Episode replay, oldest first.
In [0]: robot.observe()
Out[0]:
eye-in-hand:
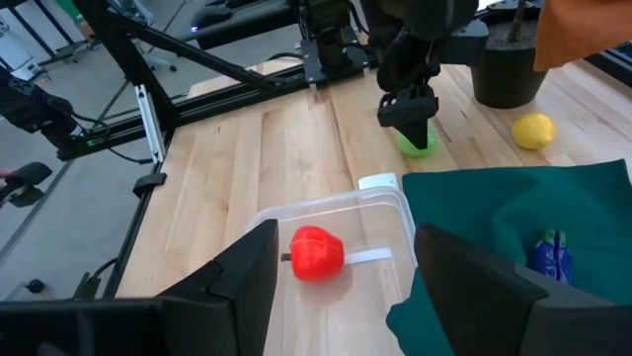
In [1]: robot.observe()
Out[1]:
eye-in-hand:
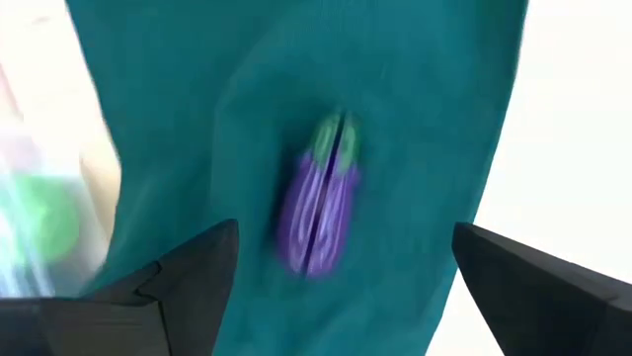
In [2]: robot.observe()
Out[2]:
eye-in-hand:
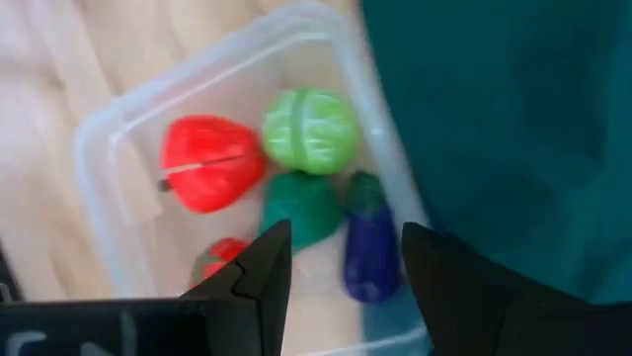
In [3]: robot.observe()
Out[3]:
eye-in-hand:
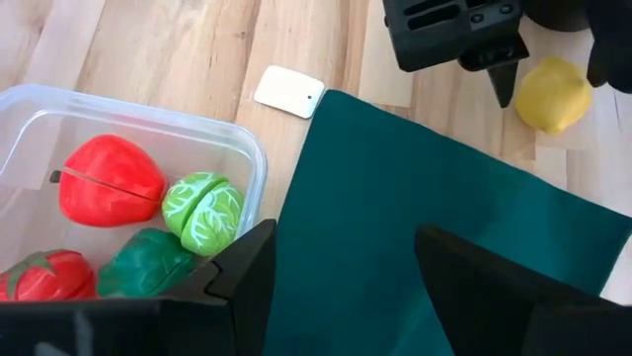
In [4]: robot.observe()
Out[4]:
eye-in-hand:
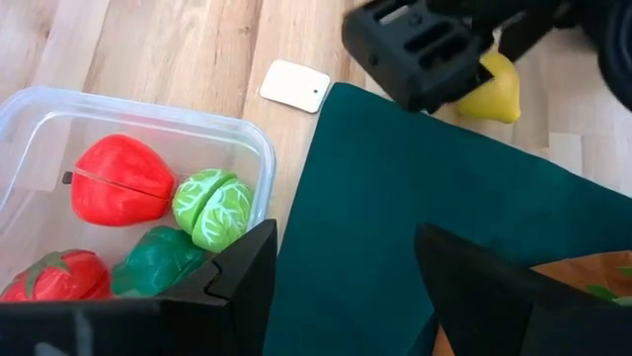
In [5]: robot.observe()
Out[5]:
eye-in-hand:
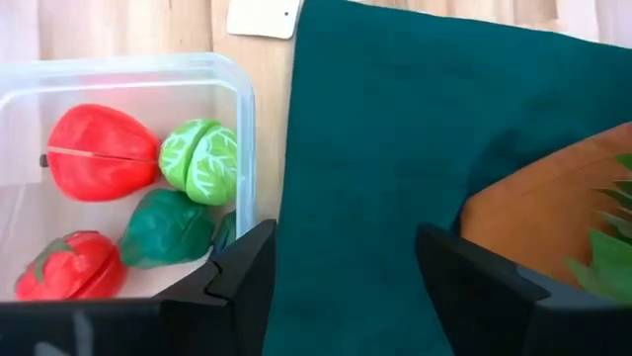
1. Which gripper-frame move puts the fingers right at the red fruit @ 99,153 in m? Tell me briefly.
Move 0.131m left, 0.007m up and 0.078m forward.
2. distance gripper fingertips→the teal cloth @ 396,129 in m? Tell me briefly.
0.120m from the fingertips.
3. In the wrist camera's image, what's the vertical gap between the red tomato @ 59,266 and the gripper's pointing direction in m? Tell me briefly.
Just 0.050m down.
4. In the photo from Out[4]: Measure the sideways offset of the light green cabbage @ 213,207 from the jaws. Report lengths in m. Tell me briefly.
Around 0.070m left.
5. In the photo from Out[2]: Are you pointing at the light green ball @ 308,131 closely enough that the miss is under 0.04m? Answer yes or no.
Yes.
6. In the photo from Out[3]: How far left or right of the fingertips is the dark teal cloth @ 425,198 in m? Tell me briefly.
0.069m right, roughly.
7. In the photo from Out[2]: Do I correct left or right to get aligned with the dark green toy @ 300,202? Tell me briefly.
For the dark green toy @ 300,202, it's left.
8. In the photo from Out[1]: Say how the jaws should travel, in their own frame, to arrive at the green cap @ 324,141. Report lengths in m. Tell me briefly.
It needs 0.006m left, 0.022m up and 0.042m forward.
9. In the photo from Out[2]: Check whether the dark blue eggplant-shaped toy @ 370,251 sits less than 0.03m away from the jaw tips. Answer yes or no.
No.
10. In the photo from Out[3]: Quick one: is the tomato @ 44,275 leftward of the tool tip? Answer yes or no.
Yes.
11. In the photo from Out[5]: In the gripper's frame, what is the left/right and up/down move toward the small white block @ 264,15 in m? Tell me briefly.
The move is 0.046m left and 0.086m up.
